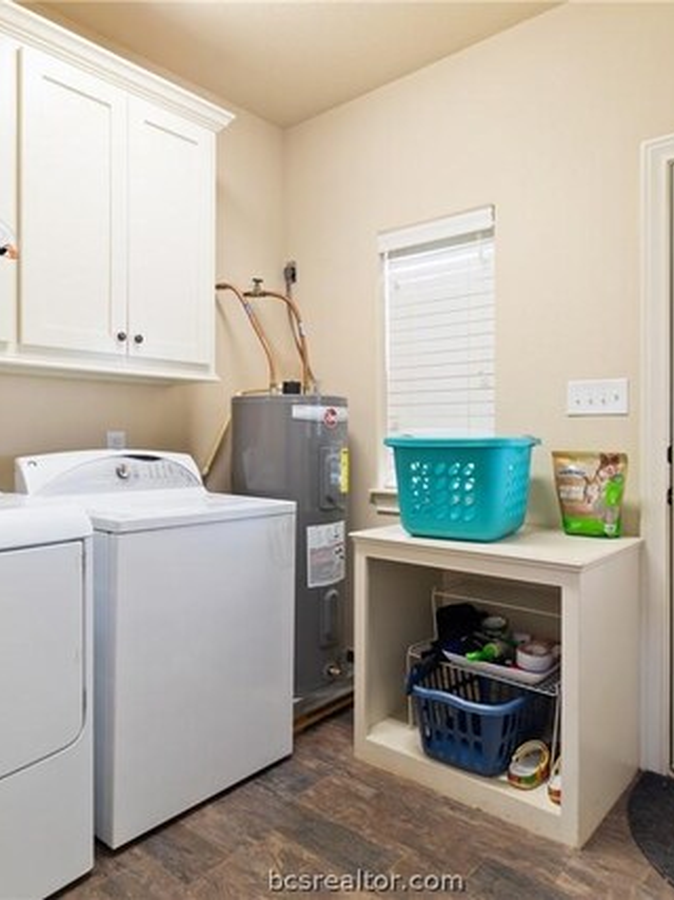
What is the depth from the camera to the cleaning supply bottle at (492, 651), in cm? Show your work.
Opposite edges: (465, 652), (514, 652)
Physical size parallel to the image plane ≈ 16.0 cm
Size in the image = 514 - 465 = 49 px
Focal length ≈ 620 px
Distance = focal length · physical size / size in the image = 620 · 16.0 / 49 = 202.4 cm
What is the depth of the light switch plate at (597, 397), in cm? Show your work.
Opposite edges: (566, 397), (629, 396)
Physical size parallel to the image plane ≈ 21.6 cm
Size in the image = √((629 - 566)² + (397 - 396)²) = 63 px
Distance = focal length · physical size / size in the image = 620 · 21.6 / 63 = 212.6 cm
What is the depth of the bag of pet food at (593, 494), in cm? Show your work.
Opposite edges: (589, 451), (589, 537)
Physical size parallel to the image plane ≈ 28.3 cm
Size in the image = 537 - 451 = 86 px
Distance = focal length · physical size / size in the image = 620 · 28.3 / 86 = 204.0 cm
